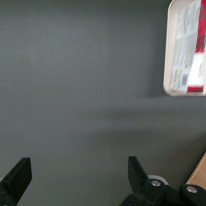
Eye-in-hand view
From the tips of the fingers, how far forward along the approach axis is the box at 192,47? (Unit: mm)
Approximately 266 millimeters.
What lateral offset do the fingertips have to make up to be aligned with the box at 192,47? (Unit: mm)
262 millimeters to the right.
Gripper vs the box at 192,47 in the camera picture: move up or move down to point straight at it?
Up.
